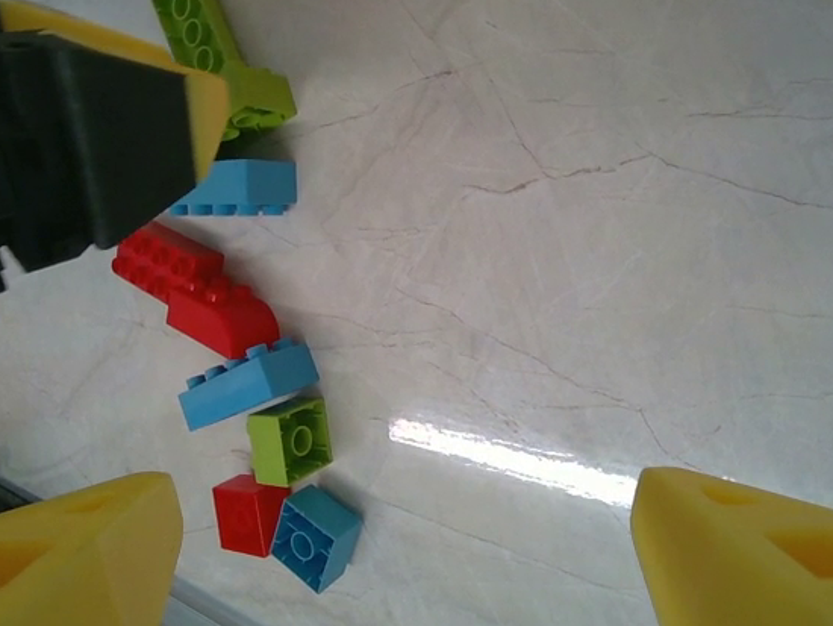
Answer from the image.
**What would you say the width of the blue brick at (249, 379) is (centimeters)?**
2.4

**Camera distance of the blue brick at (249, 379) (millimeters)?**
262

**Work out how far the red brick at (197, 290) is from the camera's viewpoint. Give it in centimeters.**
28.6

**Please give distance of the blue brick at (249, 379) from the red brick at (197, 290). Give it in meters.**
0.055

